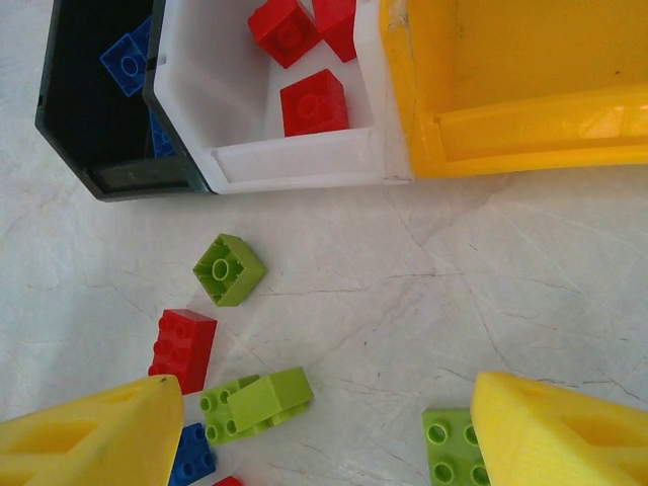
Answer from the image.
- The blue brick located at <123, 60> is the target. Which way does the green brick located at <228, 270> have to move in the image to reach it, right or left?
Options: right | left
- left
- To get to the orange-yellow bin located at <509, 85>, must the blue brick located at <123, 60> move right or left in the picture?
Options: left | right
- right
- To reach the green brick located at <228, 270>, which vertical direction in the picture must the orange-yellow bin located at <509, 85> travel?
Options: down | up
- down
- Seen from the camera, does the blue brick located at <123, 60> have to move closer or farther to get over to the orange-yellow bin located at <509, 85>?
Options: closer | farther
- closer
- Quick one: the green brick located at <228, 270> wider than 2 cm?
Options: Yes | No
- Yes
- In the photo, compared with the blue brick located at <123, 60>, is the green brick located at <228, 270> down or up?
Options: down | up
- down
